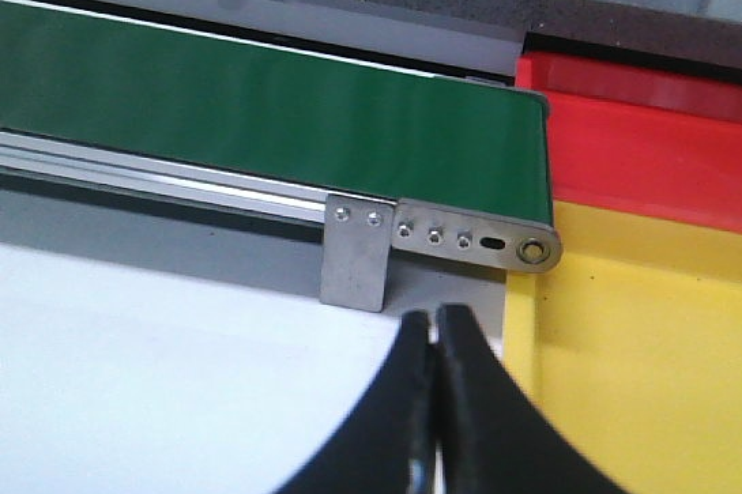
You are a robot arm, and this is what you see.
Would swinging the camera right bring the yellow tray @ (708,383) closer to the middle of the image?
yes
Is a small rightward camera yaw a good way to centre the yellow tray @ (708,383)?
yes
